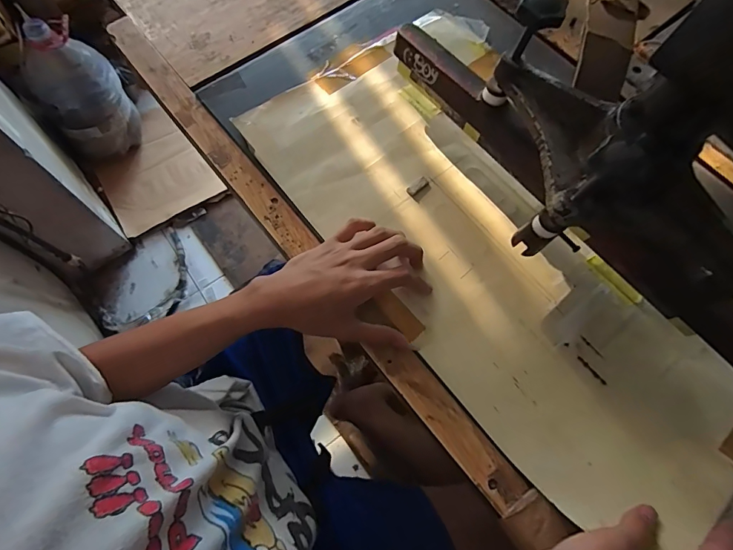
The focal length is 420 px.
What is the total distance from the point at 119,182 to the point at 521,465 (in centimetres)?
146.5

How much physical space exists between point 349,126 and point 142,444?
1.202 ft

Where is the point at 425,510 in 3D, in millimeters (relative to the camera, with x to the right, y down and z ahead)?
(67, 274, 516)

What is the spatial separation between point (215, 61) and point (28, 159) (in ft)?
2.003

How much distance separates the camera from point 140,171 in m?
1.372

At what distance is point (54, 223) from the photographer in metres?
0.959

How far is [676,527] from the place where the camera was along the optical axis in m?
0.339

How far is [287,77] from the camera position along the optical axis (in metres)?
0.484

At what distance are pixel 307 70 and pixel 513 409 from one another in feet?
1.412

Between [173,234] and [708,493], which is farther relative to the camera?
[173,234]

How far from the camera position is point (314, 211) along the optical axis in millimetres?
433

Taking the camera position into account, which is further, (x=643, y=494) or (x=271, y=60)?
(x=271, y=60)

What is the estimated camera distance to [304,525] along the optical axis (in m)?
0.387

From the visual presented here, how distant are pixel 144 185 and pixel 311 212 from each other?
1212mm

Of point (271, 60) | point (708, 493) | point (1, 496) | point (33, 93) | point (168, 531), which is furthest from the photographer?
point (33, 93)

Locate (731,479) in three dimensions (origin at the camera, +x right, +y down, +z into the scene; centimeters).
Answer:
(28.5, 15.9, 36.1)

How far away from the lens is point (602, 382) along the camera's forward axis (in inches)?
15.95

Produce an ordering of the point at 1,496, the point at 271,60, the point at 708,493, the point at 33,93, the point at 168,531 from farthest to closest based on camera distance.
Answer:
the point at 33,93 > the point at 271,60 > the point at 708,493 > the point at 168,531 > the point at 1,496

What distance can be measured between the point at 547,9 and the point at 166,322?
1.382ft

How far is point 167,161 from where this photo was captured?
138.3cm

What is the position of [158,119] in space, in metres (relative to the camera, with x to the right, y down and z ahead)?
(-0.748, -0.558, 1.431)

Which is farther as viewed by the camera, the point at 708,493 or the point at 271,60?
the point at 271,60

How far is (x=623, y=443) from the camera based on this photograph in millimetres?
382
